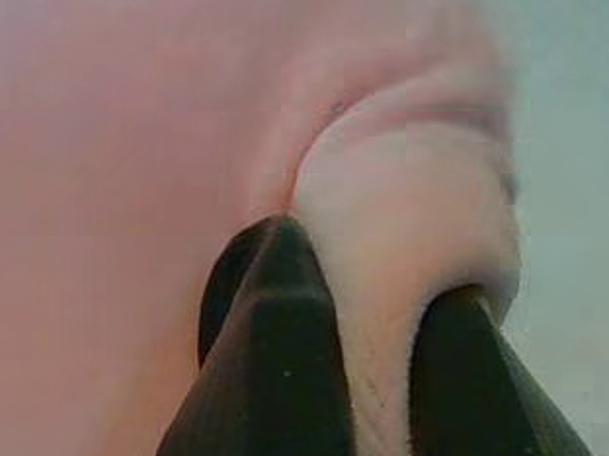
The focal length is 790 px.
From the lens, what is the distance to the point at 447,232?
0.259ft

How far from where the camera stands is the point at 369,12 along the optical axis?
11.6 centimetres

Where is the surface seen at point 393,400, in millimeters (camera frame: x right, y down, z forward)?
(7, 14, 66)

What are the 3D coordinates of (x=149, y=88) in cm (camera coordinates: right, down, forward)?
(-2.2, -1.9, 10.9)

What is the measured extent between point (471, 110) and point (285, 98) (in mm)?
26

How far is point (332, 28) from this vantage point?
114mm

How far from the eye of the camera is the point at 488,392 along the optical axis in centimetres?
6.4

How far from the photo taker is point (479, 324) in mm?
72

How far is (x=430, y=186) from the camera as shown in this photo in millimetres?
85

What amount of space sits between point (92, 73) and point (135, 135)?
1.1 centimetres

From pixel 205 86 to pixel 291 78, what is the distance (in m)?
0.012

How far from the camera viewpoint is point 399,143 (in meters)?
0.097

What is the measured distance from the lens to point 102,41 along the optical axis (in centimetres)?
10.9

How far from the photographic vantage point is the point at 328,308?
7.0 cm

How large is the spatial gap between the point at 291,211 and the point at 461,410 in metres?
0.041

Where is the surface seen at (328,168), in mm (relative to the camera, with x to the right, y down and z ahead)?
(3, -7, 98)
